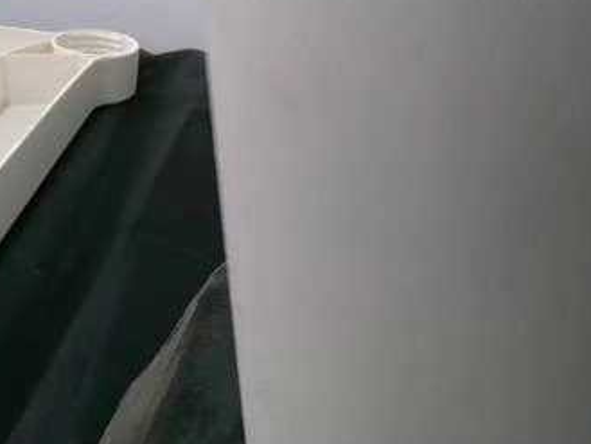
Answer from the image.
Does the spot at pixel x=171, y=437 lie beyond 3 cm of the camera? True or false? true
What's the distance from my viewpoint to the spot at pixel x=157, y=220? 42.0 cm
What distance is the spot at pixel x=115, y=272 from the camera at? 36.4 cm
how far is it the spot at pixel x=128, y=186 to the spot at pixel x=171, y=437 39.6 cm
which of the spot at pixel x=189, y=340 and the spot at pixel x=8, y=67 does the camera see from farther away the spot at pixel x=8, y=67
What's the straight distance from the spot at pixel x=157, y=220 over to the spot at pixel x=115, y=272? 6.2 cm
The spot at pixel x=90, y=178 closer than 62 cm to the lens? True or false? true
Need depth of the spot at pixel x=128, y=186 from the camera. 44.8 cm
